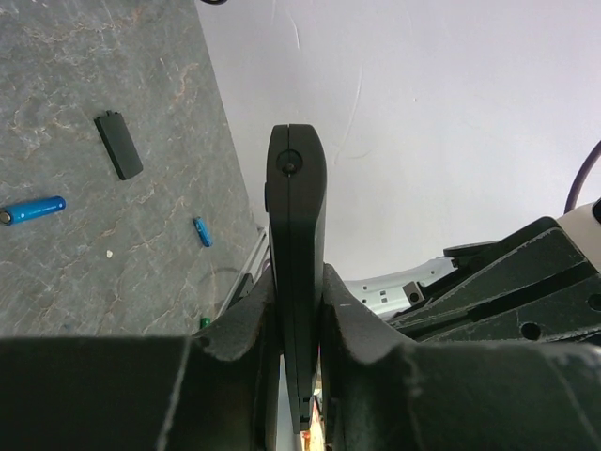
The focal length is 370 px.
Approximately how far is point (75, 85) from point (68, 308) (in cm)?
17.6

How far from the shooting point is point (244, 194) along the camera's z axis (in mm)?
732

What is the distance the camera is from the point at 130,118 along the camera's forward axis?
0.366 metres

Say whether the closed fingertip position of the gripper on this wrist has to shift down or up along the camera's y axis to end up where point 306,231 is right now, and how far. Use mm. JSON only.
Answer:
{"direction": "up", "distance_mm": 18}

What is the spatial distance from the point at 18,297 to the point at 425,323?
0.223m

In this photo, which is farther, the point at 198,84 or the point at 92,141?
the point at 198,84

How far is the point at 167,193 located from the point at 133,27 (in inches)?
7.42

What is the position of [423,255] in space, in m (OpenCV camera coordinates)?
(0.263, 0.065, 0.831)

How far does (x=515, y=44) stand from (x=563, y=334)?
70.6 cm

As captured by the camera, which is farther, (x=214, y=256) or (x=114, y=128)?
(x=214, y=256)

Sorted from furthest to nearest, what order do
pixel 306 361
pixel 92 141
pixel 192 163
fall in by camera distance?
pixel 192 163
pixel 92 141
pixel 306 361

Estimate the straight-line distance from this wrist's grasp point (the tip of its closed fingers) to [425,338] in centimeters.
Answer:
6.4

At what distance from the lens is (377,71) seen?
710 millimetres

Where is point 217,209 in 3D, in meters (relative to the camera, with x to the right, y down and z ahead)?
(-0.135, -0.026, 0.560)

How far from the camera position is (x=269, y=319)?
0.097 metres

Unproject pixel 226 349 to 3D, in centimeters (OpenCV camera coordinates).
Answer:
(-1.5, 2.4, 7.0)

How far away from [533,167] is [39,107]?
0.828 m

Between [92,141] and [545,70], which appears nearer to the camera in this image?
[92,141]

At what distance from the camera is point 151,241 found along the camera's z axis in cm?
35.9

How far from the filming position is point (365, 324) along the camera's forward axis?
0.292ft

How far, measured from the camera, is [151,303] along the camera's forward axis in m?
0.339

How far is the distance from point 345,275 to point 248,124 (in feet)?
1.298

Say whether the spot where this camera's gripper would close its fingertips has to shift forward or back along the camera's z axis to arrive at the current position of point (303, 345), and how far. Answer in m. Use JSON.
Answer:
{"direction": "back", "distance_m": 0.042}

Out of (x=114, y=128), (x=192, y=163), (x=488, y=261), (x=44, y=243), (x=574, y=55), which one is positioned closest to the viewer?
(x=488, y=261)

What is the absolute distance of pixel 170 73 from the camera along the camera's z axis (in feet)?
1.589

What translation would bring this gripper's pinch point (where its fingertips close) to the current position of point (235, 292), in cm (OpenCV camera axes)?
(-10.6, 8.2, 41.4)

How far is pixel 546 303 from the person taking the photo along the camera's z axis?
0.556ft
